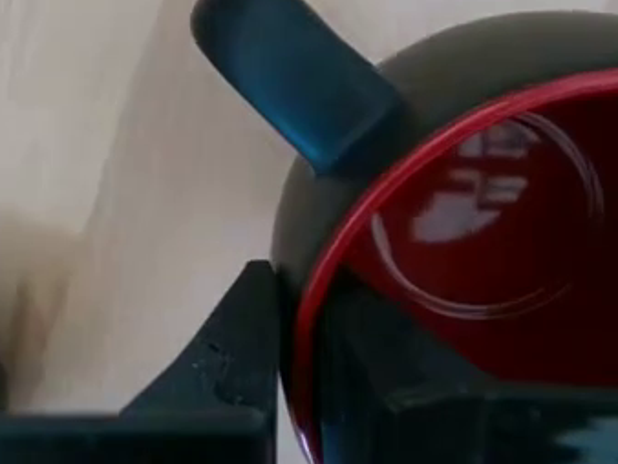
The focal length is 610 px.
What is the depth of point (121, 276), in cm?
23.3
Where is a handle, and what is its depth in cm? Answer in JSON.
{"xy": [300, 75], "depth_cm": 8.4}
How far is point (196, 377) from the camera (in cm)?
6.7
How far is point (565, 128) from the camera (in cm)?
12.7
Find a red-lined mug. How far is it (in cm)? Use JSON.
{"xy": [547, 178], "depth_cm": 13.2}
